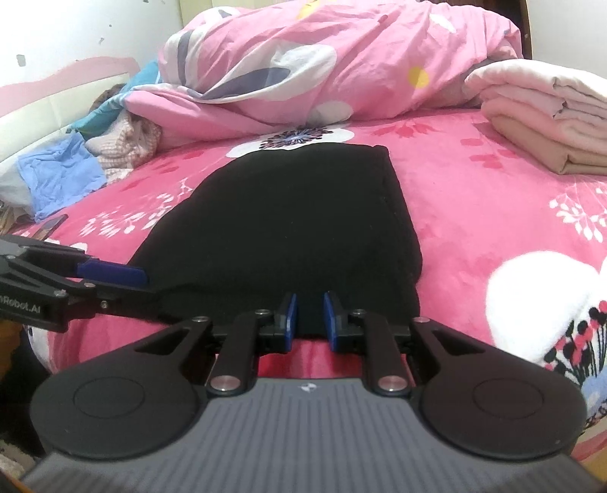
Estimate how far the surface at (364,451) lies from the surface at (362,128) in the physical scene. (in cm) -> 55.5 cm
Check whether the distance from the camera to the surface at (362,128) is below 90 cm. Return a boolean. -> True
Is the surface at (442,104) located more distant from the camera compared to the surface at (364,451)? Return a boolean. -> True
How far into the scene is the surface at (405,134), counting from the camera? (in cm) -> 46.3 cm
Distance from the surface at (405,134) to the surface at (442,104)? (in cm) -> 25.7 cm
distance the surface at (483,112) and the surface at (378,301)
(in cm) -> 55.9 cm
